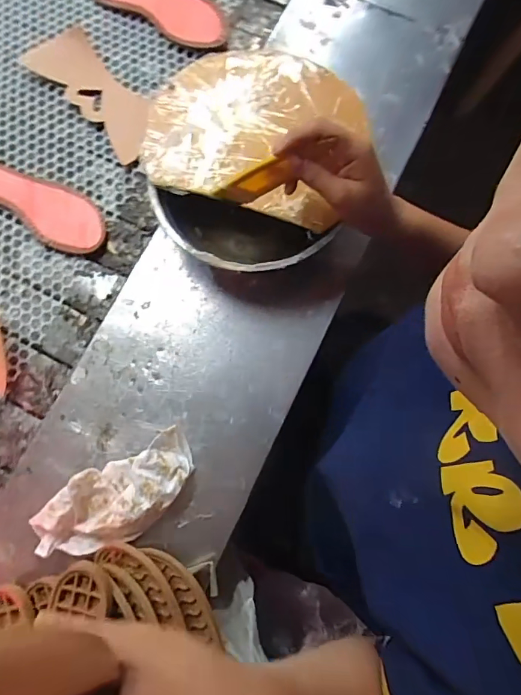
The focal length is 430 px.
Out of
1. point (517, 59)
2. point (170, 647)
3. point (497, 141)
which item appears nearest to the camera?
point (170, 647)

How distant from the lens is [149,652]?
222 mm

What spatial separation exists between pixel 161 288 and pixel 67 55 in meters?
0.384

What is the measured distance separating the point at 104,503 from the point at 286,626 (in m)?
0.419

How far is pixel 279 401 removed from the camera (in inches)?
18.34

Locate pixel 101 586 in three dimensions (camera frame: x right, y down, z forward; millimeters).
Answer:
(-143, 214, 382)

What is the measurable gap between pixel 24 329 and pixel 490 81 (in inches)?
62.48

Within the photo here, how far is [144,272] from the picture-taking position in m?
0.503

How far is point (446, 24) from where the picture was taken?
22.89 inches

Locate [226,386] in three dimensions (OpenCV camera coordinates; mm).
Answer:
(-37, 43, 471)

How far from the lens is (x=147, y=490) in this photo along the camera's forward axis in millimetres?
416

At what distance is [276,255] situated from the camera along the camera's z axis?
1.649ft

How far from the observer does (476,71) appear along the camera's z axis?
134.6 cm

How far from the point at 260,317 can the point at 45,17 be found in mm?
548

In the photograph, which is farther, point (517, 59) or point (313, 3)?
point (517, 59)

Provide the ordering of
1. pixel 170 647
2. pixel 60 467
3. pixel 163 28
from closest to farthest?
1. pixel 170 647
2. pixel 60 467
3. pixel 163 28

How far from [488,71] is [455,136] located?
0.230 metres

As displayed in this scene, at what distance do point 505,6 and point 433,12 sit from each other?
0.856 meters

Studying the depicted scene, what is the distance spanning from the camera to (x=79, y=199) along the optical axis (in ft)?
1.758

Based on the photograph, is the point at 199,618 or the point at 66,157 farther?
the point at 66,157

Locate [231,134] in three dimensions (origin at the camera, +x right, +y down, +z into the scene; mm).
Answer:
(-32, -229, 458)

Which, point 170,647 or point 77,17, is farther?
point 77,17

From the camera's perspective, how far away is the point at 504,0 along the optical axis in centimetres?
115.4
